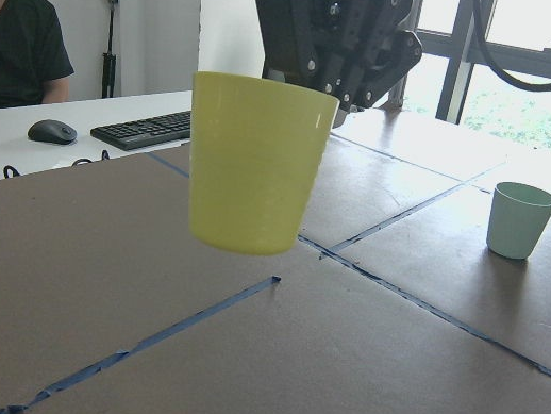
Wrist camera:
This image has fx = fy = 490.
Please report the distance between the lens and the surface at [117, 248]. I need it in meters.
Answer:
0.563 m
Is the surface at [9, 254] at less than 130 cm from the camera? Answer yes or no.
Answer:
yes
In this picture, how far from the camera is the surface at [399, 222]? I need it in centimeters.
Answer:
69.5 cm
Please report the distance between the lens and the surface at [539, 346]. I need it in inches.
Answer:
18.7 in
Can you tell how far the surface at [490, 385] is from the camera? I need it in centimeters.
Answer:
42.2 cm
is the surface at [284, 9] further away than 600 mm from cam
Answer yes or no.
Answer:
no
